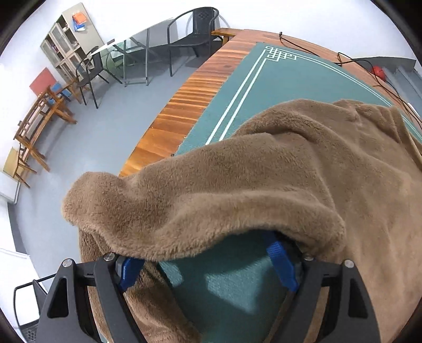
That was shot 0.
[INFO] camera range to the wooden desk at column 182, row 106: 8.4 in.
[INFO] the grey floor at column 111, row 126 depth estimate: 54.4 in.
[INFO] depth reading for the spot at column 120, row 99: 61.1 in.
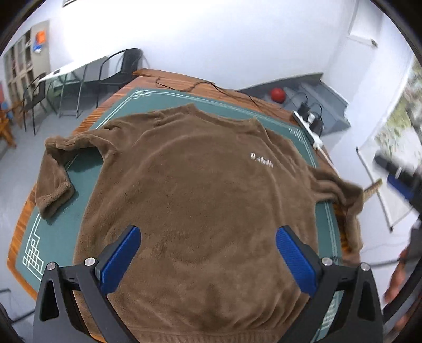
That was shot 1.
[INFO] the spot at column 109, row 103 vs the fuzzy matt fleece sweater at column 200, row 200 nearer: The fuzzy matt fleece sweater at column 200, row 200.
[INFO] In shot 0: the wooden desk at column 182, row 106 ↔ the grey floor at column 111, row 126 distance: 61.8 in.
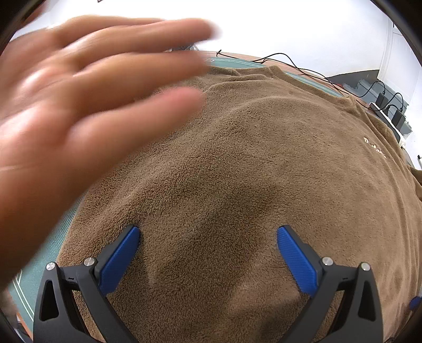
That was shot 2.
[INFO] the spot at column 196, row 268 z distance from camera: 3.5 in.
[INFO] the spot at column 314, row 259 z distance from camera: 2.5 in.
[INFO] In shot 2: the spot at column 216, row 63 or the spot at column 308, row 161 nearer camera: The spot at column 308, row 161.
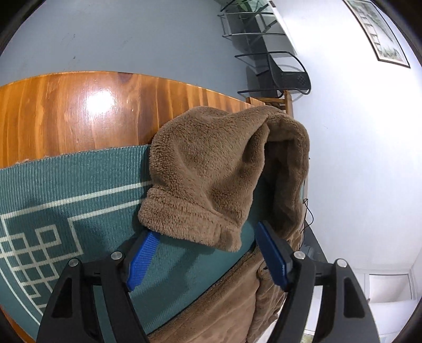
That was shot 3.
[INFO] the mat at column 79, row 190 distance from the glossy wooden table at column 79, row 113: 2.0 in.
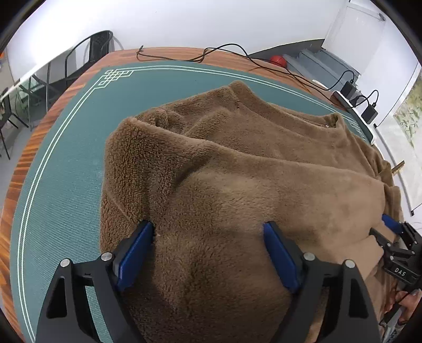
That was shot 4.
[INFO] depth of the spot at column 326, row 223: 4.7 in.
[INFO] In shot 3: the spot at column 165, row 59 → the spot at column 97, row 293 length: 49.1 in.
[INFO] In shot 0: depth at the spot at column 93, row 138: 54.3 in.
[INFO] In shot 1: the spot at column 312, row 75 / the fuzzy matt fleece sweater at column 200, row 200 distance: 90.1 in.
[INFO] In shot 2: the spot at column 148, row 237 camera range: 3.9 in.
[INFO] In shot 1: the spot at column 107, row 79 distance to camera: 54.9 in.
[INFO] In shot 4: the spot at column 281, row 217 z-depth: 4.6 in.
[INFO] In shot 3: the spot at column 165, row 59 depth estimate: 34.7 in.
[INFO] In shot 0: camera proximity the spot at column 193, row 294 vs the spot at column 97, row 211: The spot at column 97, row 211.
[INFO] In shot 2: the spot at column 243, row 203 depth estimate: 4.5 in.
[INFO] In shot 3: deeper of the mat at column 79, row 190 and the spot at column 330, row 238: The spot at column 330, row 238.
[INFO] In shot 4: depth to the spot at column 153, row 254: 3.8 in.
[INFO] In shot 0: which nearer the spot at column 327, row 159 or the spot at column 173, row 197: The spot at column 173, row 197.
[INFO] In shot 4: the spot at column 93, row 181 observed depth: 4.9 in.
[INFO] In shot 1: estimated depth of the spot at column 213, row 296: 7.7 in.
